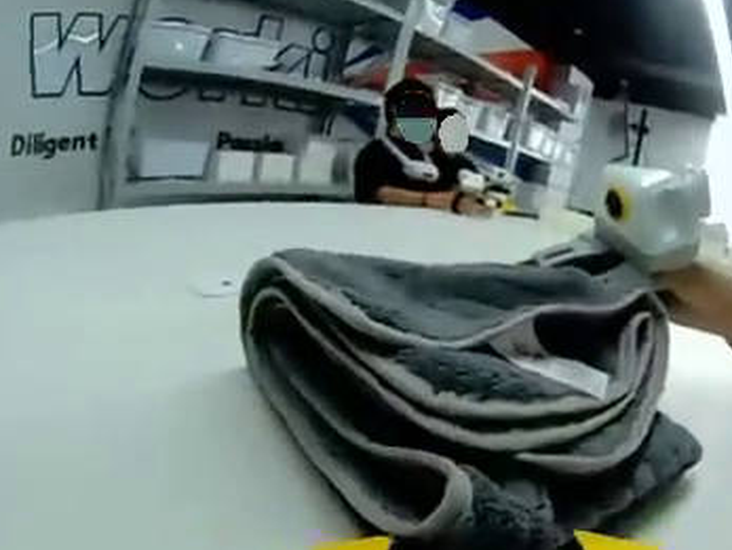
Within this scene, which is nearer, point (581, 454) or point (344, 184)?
point (581, 454)

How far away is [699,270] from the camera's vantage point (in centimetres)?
26.6

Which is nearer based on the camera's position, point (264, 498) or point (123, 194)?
point (264, 498)

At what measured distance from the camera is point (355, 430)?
0.495 feet

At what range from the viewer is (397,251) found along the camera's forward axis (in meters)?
0.646

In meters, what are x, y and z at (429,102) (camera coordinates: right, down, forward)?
(0.227, -0.722, 1.760)

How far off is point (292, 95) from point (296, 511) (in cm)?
293.0

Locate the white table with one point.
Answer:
(30,470)

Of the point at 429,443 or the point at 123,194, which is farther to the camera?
the point at 123,194

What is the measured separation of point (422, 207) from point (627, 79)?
4886 millimetres

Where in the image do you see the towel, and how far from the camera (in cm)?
(463,397), 13.9 cm

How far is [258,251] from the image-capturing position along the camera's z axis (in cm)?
55.9

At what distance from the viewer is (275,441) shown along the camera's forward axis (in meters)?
0.190

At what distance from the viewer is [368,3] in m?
2.252

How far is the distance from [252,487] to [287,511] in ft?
0.063

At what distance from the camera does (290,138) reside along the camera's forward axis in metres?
2.879

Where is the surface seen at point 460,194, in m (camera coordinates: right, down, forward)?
(0.296, -0.262, 1.411)

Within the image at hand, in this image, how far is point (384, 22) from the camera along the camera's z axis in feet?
8.263
